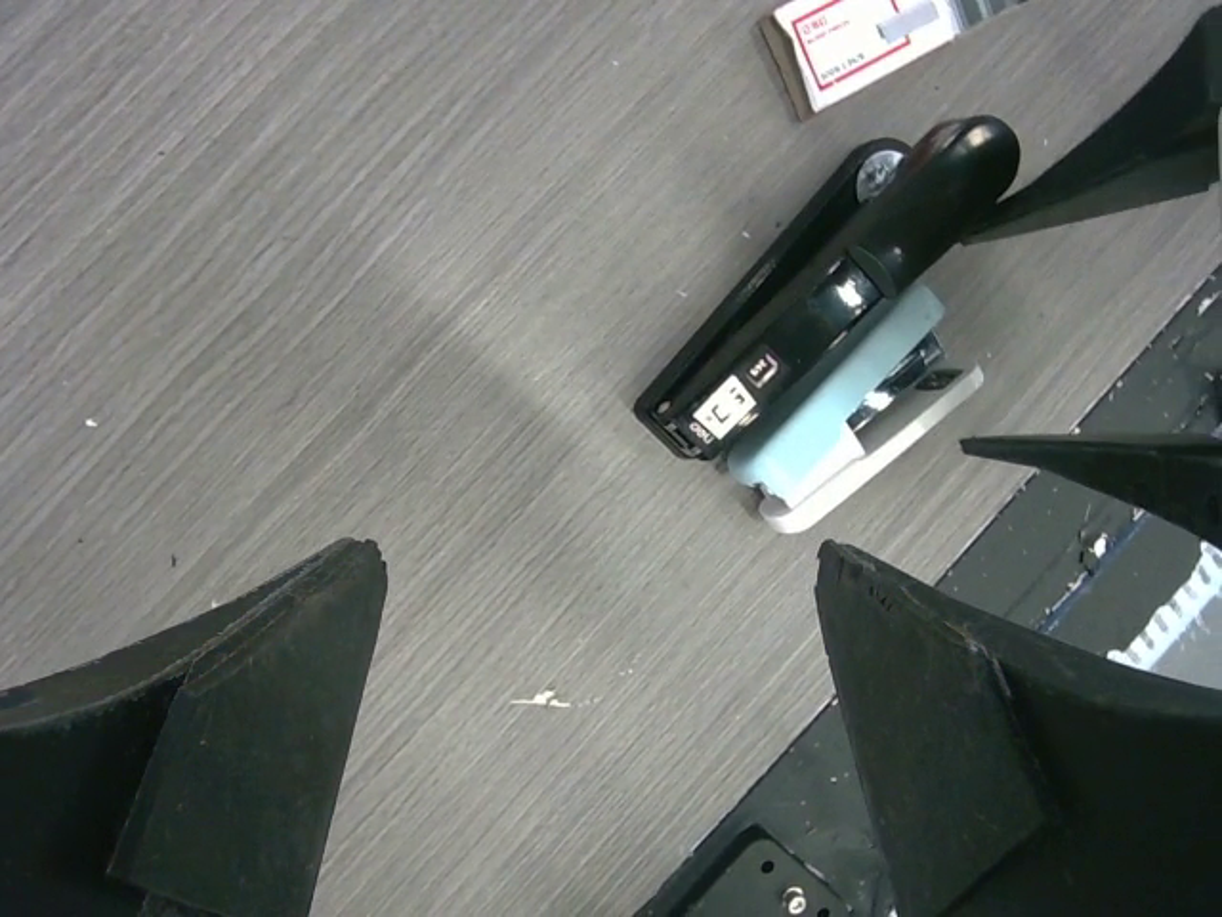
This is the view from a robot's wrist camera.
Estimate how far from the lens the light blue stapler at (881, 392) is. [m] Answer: 0.287
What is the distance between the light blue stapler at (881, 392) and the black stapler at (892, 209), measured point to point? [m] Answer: 0.074
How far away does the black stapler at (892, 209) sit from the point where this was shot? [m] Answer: 0.238
